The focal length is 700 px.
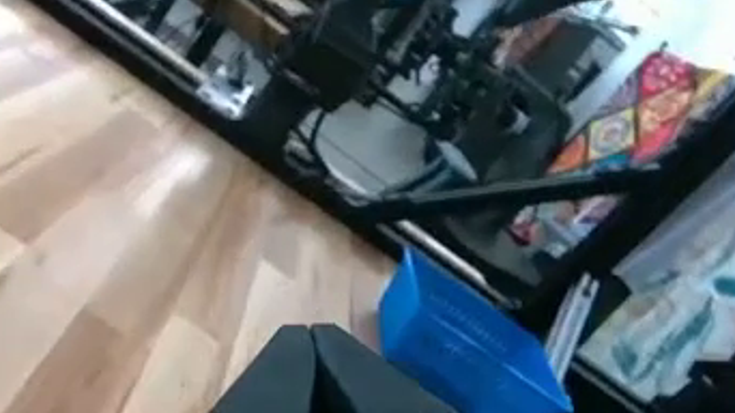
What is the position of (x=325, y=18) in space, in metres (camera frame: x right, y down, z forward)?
(-0.043, -0.185, 0.698)

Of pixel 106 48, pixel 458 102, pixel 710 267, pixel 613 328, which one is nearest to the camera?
pixel 106 48

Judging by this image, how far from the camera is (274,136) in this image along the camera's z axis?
0.75 m

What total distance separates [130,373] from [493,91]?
1.69 m

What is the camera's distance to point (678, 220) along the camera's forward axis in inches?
144.74

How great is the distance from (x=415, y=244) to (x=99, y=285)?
0.49 m

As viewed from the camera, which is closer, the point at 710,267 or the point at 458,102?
the point at 458,102

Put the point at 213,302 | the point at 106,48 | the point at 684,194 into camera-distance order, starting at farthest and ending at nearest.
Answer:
1. the point at 684,194
2. the point at 106,48
3. the point at 213,302

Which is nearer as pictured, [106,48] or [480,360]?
[480,360]

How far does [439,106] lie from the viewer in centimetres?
208.9

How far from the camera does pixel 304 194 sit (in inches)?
29.89

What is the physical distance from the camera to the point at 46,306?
1.081 feet

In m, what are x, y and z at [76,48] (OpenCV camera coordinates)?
(-0.286, -0.157, 0.656)

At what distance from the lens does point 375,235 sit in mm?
779

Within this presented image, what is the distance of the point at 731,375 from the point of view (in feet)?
2.78

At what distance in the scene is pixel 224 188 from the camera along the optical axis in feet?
2.05

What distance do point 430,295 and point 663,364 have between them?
2736 mm

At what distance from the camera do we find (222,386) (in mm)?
379

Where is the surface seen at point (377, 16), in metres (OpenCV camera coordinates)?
(0.007, -0.197, 0.742)

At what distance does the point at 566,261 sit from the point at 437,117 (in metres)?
1.34

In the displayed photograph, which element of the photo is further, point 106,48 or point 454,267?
point 454,267

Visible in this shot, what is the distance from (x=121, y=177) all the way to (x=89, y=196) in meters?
0.06

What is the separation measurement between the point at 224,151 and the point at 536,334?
395 mm
